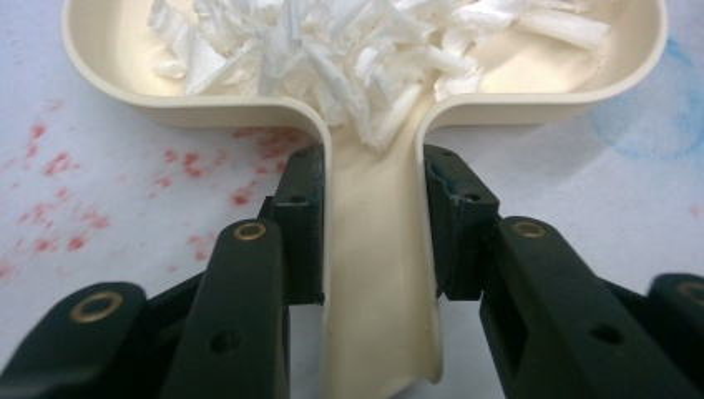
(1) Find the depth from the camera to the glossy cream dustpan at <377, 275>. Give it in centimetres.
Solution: 9.6 cm
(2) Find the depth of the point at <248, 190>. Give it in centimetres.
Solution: 11.7 cm
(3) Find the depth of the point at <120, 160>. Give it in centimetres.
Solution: 11.8 cm
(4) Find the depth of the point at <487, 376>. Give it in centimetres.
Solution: 10.8 cm
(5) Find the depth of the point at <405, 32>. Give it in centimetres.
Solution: 10.2 cm
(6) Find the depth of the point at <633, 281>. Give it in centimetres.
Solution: 11.5 cm
